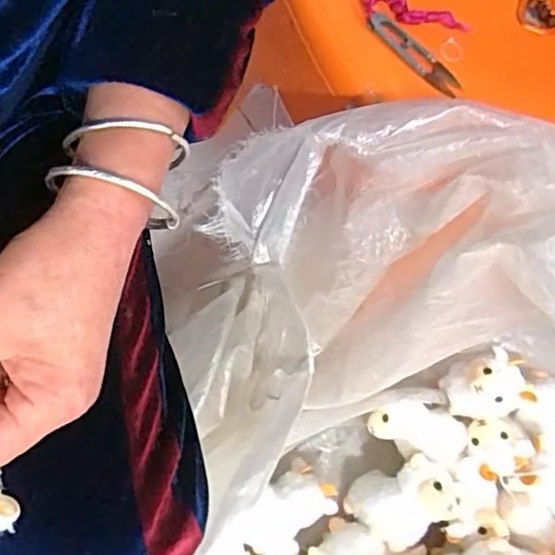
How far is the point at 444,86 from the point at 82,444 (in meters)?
0.44

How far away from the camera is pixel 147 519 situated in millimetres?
309

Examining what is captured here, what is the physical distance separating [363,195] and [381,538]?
40.9 centimetres

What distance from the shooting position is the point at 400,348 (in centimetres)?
55.6

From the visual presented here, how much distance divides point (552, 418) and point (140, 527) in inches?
22.99

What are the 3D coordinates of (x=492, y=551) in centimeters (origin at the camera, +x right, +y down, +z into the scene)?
(20.2, 26.8, 68.9)

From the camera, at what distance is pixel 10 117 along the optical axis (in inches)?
13.27

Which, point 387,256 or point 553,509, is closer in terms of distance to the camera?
point 387,256

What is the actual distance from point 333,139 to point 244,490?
0.28 metres

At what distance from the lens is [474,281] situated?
0.52 meters

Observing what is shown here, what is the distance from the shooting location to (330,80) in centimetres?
56.1

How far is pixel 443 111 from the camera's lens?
48.4 centimetres

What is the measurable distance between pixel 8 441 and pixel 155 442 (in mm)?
93

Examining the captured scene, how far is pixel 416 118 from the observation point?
484 millimetres

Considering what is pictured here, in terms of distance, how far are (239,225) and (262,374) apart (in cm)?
14.9

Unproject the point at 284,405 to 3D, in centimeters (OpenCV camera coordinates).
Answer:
(0.1, 10.9, 55.5)

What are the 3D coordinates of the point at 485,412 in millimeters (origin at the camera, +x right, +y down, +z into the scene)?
(212, 141, 729)

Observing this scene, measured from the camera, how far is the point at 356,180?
0.52m

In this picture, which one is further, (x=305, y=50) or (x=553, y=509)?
(x=553, y=509)

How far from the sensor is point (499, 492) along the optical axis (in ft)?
2.45
